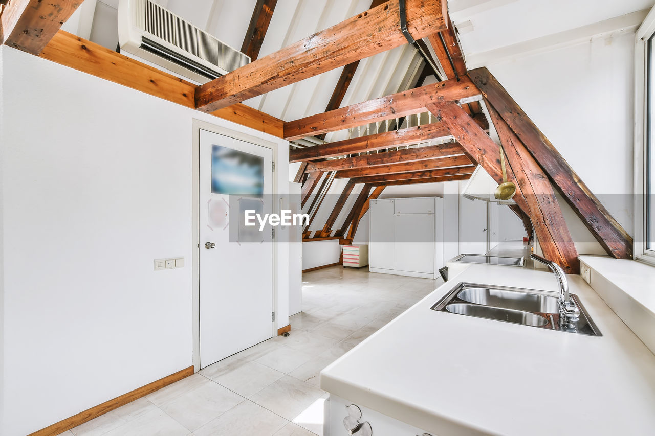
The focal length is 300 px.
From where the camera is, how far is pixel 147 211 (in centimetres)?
209

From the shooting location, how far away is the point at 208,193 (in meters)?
2.49

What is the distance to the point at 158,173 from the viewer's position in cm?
216

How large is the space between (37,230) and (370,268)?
615 cm

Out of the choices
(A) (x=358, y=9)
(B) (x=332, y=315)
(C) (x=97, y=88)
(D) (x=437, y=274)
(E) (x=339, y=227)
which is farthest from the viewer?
(E) (x=339, y=227)

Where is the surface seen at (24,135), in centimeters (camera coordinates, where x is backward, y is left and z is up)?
(-161, 163, 45)

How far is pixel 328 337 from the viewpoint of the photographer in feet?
10.4

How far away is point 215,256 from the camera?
254 cm

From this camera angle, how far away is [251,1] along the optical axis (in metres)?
2.43

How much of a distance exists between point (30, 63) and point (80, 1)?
0.71 m

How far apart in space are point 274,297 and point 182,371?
105 centimetres

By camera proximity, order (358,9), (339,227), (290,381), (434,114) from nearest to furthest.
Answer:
1. (290,381)
2. (434,114)
3. (358,9)
4. (339,227)

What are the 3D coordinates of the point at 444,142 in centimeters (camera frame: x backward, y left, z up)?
(-452, -177, 114)

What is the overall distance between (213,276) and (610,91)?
308cm

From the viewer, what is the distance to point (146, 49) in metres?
1.80

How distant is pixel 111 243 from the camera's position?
191cm

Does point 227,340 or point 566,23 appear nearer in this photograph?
point 566,23

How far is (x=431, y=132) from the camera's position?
3.46 metres

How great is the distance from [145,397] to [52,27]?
7.37 ft

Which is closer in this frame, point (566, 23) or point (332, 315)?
point (566, 23)

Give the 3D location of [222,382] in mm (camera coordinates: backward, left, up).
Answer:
(-2283, 804, -1255)

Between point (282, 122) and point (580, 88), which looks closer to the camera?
point (580, 88)

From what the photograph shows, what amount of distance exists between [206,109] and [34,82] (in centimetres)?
98
